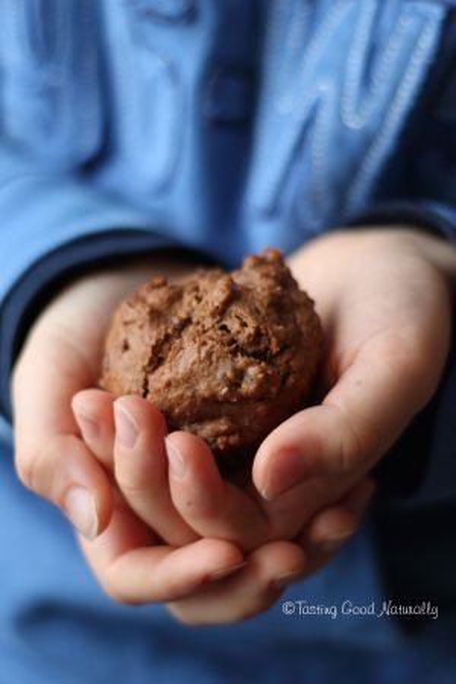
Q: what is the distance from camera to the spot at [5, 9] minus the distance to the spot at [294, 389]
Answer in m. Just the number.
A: 0.102
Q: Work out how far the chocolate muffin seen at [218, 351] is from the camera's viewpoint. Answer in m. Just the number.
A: 0.273
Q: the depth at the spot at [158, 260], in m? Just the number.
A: 0.347
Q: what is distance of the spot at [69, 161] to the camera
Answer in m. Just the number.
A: 0.393
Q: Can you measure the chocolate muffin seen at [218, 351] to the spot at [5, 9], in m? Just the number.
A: 0.167
